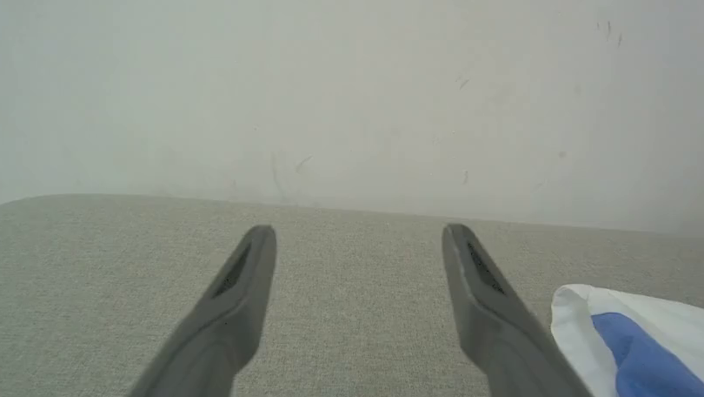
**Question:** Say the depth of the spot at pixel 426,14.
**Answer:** 48.5 centimeters

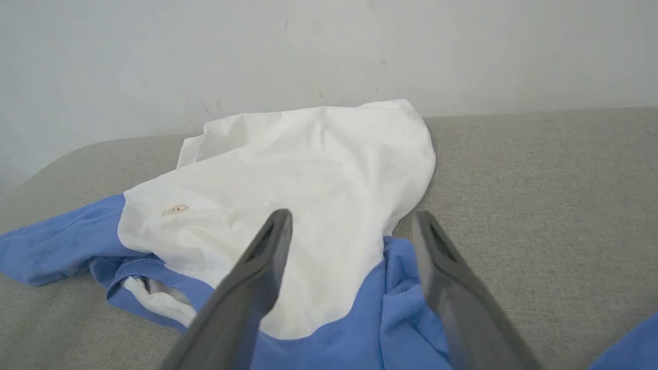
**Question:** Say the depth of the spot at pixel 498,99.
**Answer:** 51.7 centimeters

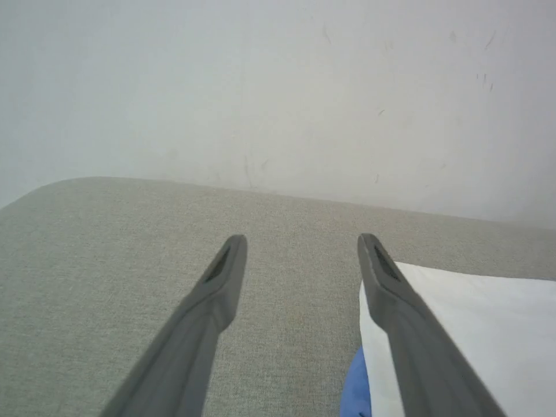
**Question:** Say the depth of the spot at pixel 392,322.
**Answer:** 6.5 centimeters

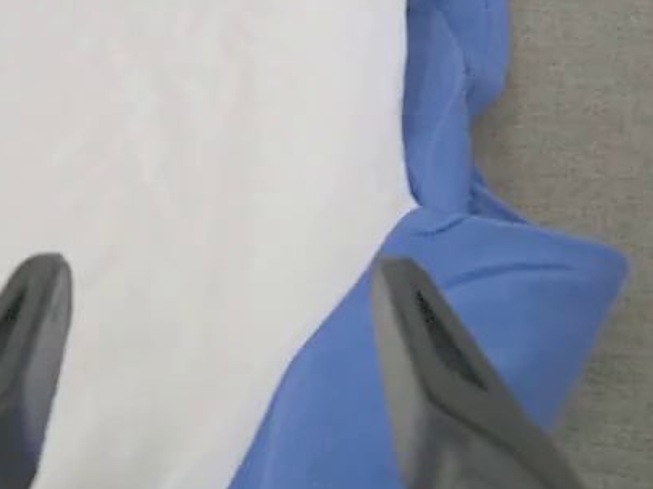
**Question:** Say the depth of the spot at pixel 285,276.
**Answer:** 23.4 centimeters

